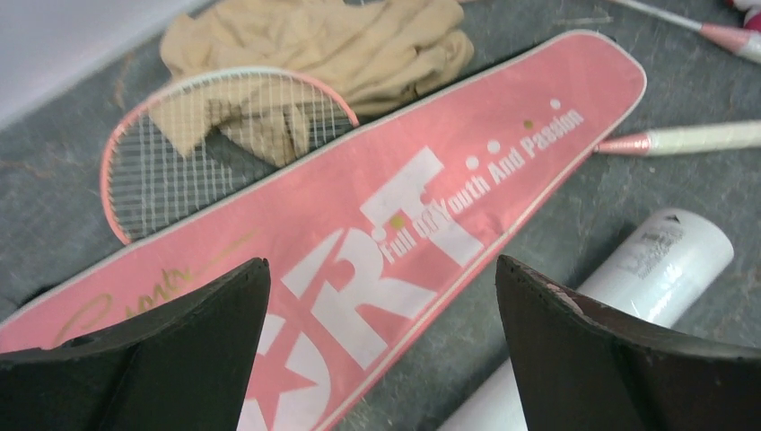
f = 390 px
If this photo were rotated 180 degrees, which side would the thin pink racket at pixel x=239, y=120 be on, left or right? right
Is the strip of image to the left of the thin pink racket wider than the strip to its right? no
